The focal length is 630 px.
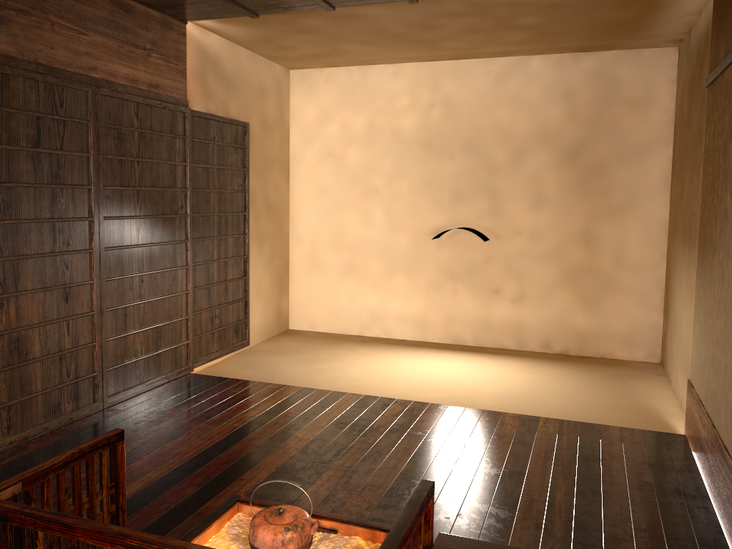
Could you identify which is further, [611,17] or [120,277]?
[611,17]

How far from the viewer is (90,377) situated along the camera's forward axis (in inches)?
153

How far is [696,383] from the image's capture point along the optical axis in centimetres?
351

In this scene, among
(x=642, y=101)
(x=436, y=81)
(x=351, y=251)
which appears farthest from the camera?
(x=351, y=251)

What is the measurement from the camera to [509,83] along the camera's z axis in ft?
18.5

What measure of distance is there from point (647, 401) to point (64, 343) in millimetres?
3837

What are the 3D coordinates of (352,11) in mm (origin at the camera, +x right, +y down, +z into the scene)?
(-93, -1715, 4446)

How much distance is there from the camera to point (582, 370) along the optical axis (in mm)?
5177

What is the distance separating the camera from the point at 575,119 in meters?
5.49

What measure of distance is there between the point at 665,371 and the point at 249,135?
158 inches

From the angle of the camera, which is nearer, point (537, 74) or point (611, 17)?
point (611, 17)

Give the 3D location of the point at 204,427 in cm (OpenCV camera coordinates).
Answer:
(-94, 100, 371)

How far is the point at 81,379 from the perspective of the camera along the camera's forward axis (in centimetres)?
381

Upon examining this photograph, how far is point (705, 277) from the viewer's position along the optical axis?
3.38 m

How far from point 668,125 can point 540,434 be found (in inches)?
120

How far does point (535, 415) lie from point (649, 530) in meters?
1.53

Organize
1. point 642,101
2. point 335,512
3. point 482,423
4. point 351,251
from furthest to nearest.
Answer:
point 351,251, point 642,101, point 482,423, point 335,512

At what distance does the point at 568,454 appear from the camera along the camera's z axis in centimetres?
339

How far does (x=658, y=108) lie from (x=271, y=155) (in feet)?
11.3

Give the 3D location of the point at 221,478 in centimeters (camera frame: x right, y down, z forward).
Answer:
(-70, 107, 304)

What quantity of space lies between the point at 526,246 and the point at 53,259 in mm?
3856

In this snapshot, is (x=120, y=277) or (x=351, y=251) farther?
(x=351, y=251)

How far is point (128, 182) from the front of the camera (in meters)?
4.14
